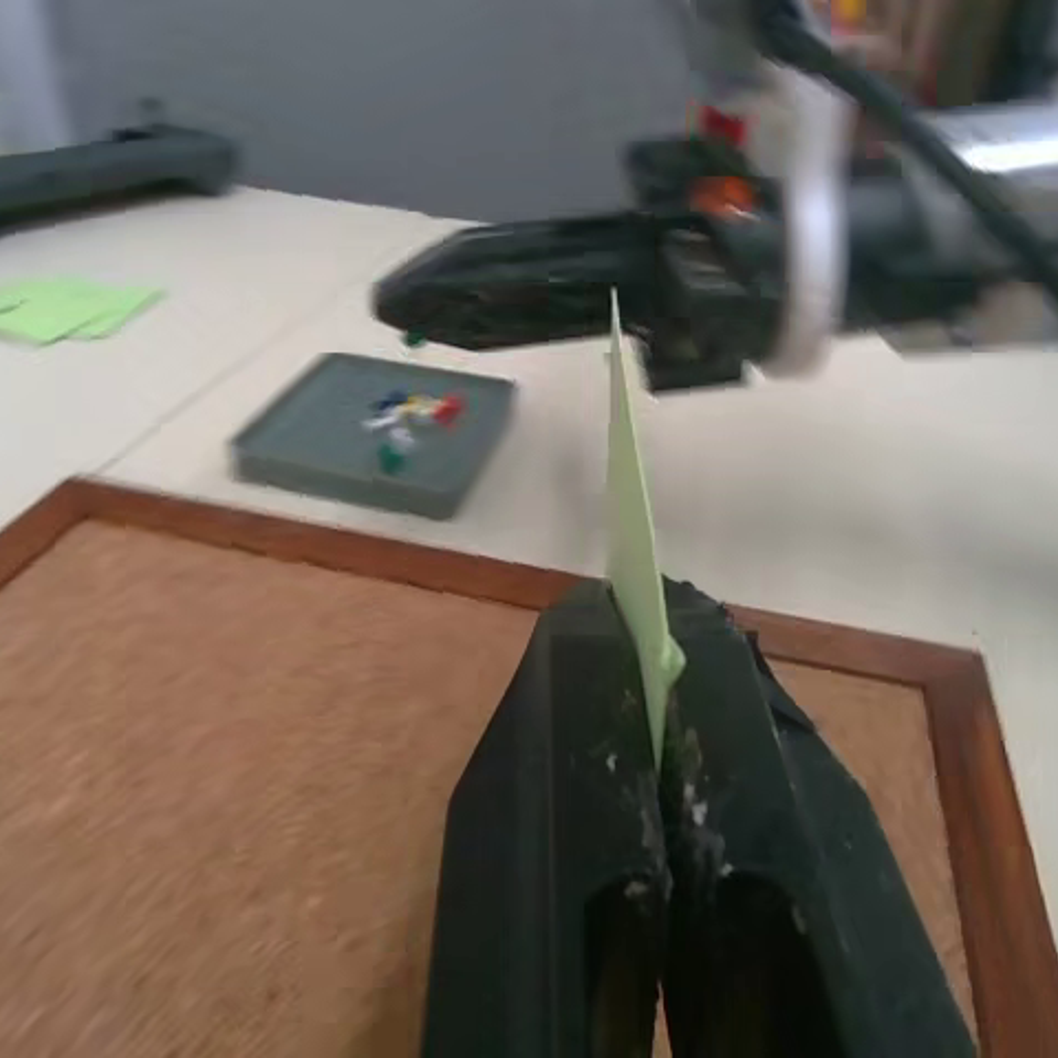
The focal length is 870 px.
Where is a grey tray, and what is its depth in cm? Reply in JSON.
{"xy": [307, 446], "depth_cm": 32.9}
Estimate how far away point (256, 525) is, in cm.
27.2
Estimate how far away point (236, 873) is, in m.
0.18
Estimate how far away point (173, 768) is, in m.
0.20
